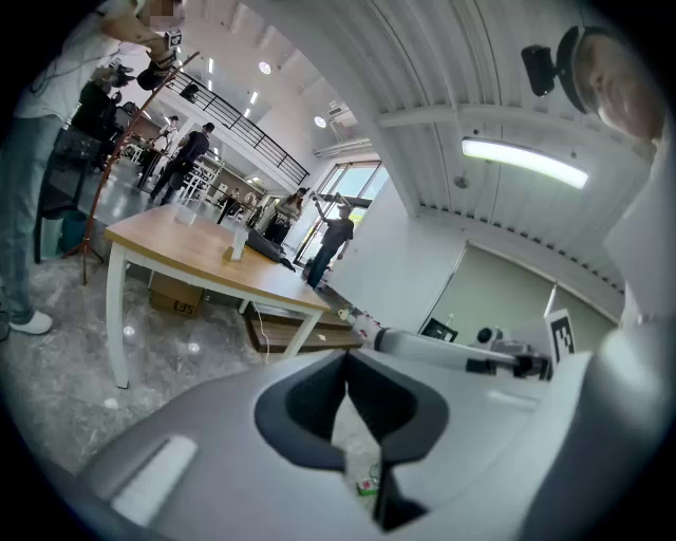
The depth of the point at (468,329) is 2.06 meters.
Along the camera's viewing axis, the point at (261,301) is 0.61 meters out.
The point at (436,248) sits 2.58 meters from the camera.
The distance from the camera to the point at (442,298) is 2.43 meters.
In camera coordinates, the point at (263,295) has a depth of 0.60 meters.
